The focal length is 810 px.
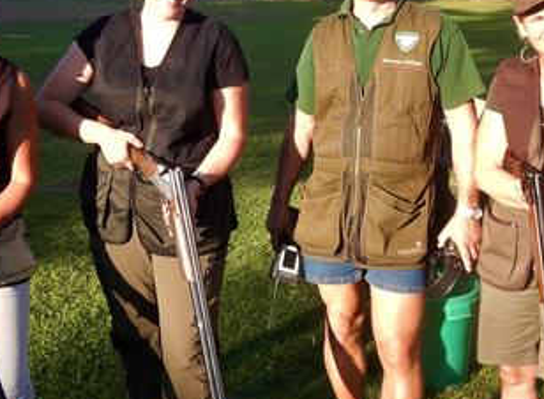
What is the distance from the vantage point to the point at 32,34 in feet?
71.4

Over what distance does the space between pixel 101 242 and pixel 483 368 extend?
259cm

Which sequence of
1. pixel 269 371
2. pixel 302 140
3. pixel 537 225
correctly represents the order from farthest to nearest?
pixel 269 371
pixel 302 140
pixel 537 225

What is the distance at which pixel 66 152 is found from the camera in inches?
385

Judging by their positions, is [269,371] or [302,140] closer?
[302,140]

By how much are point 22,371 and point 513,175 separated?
201 centimetres

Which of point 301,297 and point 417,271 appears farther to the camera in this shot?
point 301,297

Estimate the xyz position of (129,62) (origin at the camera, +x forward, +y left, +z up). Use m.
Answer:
(3.17, 0.56, 0.54)

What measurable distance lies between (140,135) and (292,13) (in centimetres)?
2771

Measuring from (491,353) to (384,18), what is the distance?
1.41 metres

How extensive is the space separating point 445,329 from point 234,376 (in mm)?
1258

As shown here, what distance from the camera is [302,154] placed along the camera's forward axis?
3.53 m

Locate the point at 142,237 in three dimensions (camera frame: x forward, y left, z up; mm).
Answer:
(3253, 518, -151)

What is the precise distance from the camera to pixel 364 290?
3652mm

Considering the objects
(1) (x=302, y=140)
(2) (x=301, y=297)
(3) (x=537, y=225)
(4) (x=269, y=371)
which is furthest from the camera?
(2) (x=301, y=297)

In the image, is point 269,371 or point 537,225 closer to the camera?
point 537,225

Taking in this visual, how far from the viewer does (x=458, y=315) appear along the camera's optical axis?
173 inches

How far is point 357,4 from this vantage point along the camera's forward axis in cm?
324

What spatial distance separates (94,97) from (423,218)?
141 cm

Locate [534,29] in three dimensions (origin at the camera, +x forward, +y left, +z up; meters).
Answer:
(2.91, -0.95, 0.62)

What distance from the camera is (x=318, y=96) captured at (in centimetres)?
329

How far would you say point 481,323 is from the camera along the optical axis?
3285mm

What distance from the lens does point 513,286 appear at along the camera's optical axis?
3.09 m
